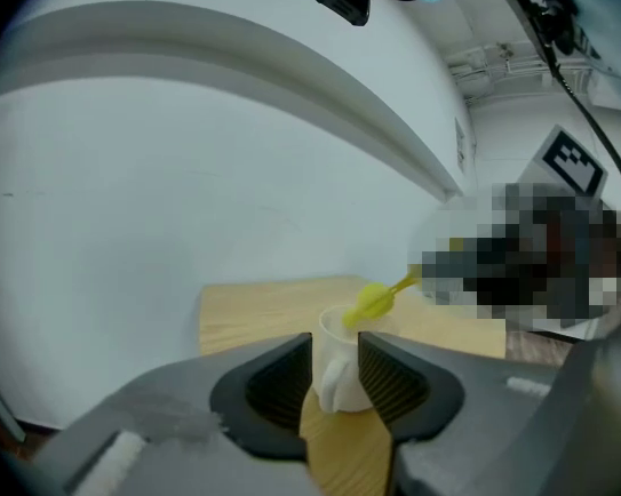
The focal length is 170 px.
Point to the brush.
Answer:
(371,302)

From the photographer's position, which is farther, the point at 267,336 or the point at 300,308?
the point at 300,308

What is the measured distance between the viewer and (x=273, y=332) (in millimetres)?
284

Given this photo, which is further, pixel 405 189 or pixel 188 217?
pixel 405 189

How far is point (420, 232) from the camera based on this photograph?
3.639 ft

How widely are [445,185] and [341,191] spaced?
4.073 ft

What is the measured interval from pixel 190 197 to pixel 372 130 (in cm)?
81.6

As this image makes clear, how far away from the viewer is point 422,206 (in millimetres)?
1088

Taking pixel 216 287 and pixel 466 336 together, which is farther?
pixel 216 287

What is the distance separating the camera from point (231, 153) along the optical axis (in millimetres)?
447

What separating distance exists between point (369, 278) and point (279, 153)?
712 mm

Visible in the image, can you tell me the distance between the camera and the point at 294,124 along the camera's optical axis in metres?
0.52

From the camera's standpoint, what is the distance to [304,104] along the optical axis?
0.52 m

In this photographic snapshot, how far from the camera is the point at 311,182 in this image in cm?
59.9

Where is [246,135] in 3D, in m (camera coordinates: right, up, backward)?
(-0.199, 0.336, -0.456)

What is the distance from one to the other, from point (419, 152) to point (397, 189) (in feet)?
0.92

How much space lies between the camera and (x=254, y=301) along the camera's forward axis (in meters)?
0.40

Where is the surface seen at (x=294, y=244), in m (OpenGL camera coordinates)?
(-0.056, 0.014, -0.605)
